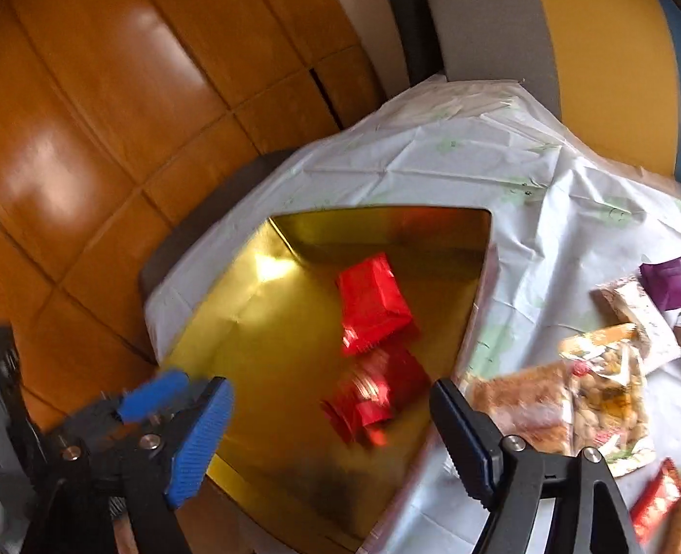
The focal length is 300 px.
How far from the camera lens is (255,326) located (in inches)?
12.98

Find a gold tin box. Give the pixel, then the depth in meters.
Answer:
(245,329), 0.333 meters

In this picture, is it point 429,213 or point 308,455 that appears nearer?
point 308,455

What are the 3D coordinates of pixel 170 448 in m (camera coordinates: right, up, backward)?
(-0.046, -0.046, -0.062)

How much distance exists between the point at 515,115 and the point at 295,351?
0.518 metres

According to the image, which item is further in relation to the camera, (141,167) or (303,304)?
(141,167)

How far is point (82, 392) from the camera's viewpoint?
658mm

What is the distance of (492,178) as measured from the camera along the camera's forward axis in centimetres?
32.3

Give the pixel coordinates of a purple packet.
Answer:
[671, 283]

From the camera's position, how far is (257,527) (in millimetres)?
172

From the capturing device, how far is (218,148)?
0.852 meters

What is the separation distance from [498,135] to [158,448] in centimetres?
52.1

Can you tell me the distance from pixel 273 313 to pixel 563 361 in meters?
0.287

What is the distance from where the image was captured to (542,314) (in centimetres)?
19.9

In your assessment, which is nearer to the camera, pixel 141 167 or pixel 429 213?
pixel 429 213

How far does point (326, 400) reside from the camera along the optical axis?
0.208m

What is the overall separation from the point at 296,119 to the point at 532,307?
1074 millimetres

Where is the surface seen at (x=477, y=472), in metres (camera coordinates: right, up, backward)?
(0.039, -0.054, -0.064)

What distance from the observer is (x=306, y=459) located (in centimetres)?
20.1
